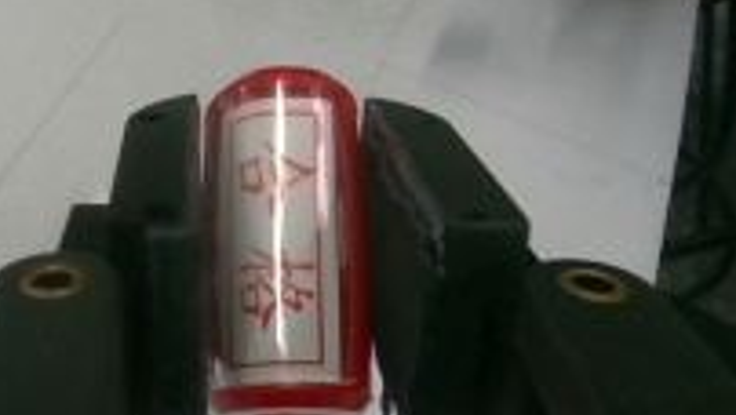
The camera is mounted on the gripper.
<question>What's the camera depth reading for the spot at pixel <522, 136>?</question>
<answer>The camera is 29.2 centimetres from the spot at pixel <522, 136>.</answer>
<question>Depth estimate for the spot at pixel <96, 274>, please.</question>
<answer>7.7 centimetres or so.</answer>
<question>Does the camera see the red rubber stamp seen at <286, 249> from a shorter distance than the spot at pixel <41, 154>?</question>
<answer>yes</answer>
